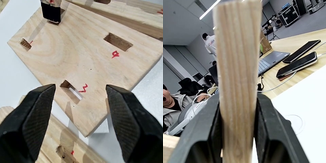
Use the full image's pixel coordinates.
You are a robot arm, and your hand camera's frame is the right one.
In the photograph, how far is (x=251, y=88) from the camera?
6.6 cm

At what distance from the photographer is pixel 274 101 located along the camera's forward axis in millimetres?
339

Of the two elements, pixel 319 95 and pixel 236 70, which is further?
pixel 319 95

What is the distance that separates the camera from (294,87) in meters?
0.338

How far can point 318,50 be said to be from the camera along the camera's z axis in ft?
1.499

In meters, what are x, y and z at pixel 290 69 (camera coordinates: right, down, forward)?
(0.186, -0.047, 0.431)

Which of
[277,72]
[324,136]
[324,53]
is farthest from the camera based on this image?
[277,72]

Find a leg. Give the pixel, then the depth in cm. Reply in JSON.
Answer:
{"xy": [237, 51], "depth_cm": 6.1}

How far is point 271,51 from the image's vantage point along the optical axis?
943 mm

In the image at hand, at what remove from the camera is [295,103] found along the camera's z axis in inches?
11.06

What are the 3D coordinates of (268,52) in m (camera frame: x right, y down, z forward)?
(0.237, -0.283, 1.045)

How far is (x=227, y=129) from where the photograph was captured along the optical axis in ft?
0.225

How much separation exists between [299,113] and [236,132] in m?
0.228

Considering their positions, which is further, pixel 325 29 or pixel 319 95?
pixel 325 29

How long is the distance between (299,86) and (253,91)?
30.9 cm

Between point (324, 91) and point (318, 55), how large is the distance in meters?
0.210

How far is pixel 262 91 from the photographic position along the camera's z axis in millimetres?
463
